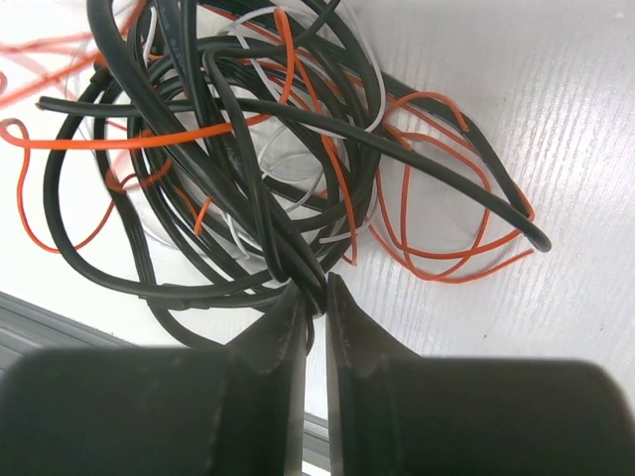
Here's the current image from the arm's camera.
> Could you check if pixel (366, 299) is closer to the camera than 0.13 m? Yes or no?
no
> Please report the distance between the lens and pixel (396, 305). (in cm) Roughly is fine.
20 cm
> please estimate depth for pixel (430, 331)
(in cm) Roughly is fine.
19 cm
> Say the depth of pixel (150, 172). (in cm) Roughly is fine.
20 cm
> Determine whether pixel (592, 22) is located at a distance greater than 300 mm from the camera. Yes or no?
no
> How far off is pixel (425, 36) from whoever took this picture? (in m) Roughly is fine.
0.16 m
